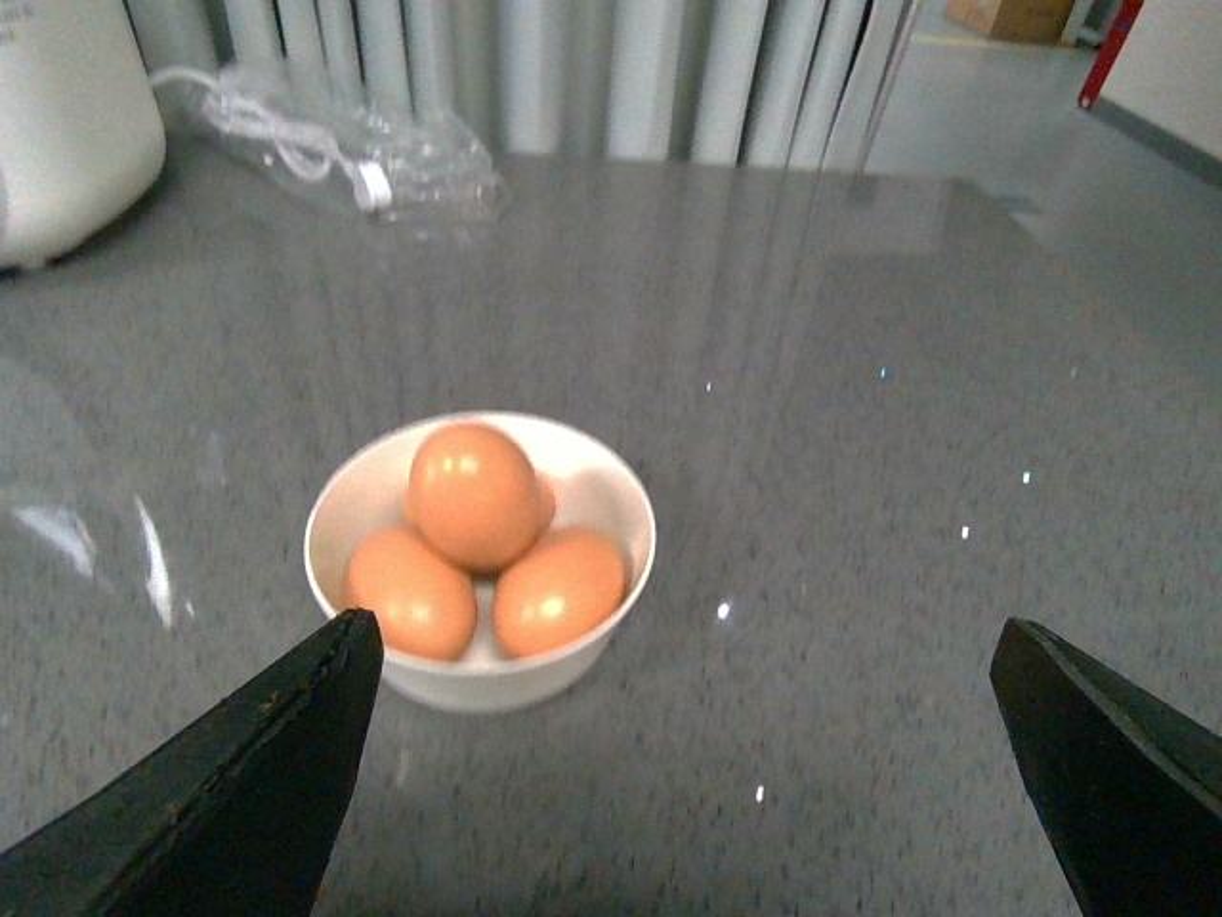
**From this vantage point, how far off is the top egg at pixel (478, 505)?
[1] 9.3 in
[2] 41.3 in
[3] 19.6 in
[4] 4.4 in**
1

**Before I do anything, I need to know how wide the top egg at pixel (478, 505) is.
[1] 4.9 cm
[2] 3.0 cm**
1

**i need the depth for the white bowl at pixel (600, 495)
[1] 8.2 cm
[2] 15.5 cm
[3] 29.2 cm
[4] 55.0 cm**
3

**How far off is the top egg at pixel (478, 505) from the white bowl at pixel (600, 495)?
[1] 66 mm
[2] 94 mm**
1

